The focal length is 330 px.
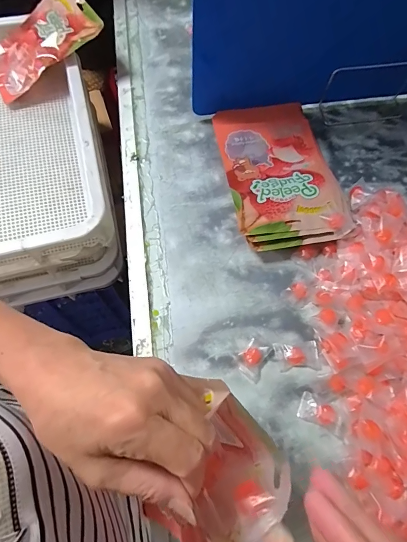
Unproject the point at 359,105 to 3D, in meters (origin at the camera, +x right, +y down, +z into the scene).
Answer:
(0.286, -0.304, 0.614)

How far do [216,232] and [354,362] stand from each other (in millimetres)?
256

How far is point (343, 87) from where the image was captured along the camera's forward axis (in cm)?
58.2

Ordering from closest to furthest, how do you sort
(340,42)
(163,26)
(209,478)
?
(209,478) < (340,42) < (163,26)

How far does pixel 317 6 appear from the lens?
542 millimetres

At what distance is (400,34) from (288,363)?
0.633 metres

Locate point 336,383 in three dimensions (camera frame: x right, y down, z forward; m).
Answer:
(0.164, 0.139, 0.414)

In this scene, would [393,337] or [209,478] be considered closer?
[209,478]

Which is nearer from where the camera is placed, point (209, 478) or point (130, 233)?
point (209, 478)

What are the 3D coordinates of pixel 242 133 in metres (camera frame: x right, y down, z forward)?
(0.065, -0.229, 0.555)

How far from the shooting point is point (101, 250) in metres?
0.573

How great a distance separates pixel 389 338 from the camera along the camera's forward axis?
1.304ft

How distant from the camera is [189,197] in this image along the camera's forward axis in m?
0.529

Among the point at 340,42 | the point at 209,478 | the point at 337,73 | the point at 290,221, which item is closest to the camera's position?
the point at 209,478

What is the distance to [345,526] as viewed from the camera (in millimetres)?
152

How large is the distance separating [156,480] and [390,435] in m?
0.317

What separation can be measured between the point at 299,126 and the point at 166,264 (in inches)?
12.82

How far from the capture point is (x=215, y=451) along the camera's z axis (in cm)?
25.2

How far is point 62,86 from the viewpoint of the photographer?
23.52 inches

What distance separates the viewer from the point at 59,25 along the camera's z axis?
576 millimetres

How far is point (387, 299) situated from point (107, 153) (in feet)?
2.338

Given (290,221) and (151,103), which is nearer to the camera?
(290,221)

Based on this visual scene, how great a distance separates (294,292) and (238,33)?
0.416 meters
